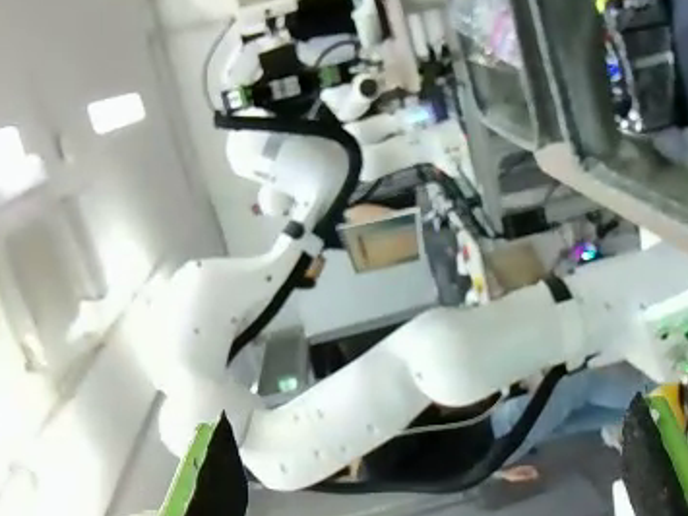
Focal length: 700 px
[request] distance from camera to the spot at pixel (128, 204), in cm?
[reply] roughly 495.0 cm
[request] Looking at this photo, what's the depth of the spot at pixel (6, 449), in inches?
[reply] roughly 101.3 in
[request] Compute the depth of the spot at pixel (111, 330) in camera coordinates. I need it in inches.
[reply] roughly 155.7 in
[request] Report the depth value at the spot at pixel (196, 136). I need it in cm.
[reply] roughly 646.5 cm
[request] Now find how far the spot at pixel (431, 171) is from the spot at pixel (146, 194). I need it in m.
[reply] roughly 3.112 m
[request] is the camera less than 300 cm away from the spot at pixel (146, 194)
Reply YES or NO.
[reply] NO
